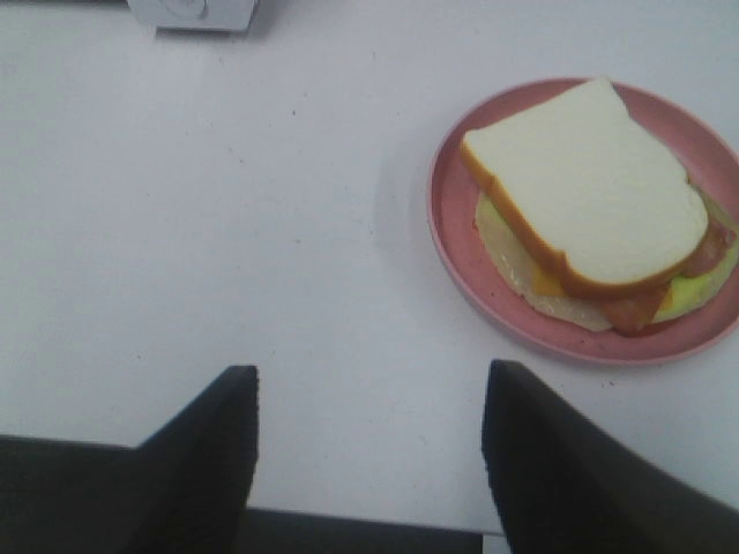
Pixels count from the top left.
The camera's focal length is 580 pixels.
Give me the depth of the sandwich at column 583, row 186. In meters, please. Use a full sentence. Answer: The camera is separated from the sandwich at column 583, row 186 by 0.334 m.
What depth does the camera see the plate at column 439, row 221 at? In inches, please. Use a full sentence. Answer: The plate at column 439, row 221 has a depth from the camera of 14.8 in.
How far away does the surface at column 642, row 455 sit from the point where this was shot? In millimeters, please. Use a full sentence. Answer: In camera coordinates, the surface at column 642, row 455 has a depth of 320 mm.
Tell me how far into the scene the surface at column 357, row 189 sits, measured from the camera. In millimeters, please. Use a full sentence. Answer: From the viewpoint of this photo, the surface at column 357, row 189 is 411 mm away.
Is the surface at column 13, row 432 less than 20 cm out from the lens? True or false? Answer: False.
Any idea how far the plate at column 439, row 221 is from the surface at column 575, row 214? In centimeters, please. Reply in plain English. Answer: Straight-line distance, the plate at column 439, row 221 to the surface at column 575, row 214: 8.6 cm.
